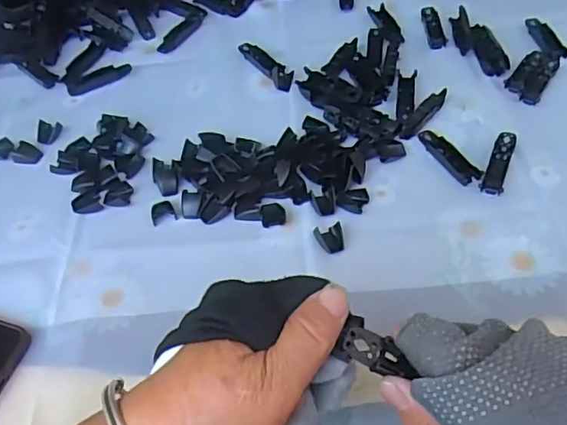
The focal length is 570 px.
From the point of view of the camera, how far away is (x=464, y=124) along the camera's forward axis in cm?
48.5

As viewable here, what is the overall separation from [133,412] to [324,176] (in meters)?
0.257

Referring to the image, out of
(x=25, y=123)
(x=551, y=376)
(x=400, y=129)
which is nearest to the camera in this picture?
(x=551, y=376)

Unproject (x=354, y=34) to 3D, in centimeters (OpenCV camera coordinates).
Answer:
(7.1, -17.7, 56.8)

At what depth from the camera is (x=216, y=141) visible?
0.482 m

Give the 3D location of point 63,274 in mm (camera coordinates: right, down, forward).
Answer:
(-163, 46, 421)

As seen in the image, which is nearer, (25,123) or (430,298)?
(430,298)

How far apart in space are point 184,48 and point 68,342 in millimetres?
327

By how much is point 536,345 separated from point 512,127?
11.41 inches

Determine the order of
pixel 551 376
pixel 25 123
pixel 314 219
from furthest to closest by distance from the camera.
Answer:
pixel 25 123
pixel 314 219
pixel 551 376

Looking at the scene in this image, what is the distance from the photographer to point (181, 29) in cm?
60.5

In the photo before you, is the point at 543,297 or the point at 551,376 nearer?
the point at 551,376

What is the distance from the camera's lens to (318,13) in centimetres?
60.5

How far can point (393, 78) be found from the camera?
51.9 cm

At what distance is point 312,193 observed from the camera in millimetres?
444

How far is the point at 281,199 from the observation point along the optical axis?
0.446 meters

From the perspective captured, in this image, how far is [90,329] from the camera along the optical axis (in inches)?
15.27

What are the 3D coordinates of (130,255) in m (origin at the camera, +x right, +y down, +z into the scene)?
(-0.116, 0.033, 0.430)

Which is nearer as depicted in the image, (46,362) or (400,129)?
(46,362)

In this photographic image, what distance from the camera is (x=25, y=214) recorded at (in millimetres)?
461

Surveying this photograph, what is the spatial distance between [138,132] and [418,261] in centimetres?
26.7

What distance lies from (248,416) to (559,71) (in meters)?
0.442

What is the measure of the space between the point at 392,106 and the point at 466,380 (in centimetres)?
32.8
